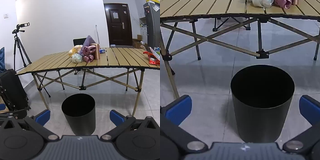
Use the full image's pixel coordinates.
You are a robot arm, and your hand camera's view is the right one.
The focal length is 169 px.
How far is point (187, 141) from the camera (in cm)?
6.1
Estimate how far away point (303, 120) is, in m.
0.729
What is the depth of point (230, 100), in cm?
85.6
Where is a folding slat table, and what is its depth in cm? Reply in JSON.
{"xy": [201, 4], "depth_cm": 60.4}
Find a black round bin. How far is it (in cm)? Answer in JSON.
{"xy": [262, 103], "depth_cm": 73.4}
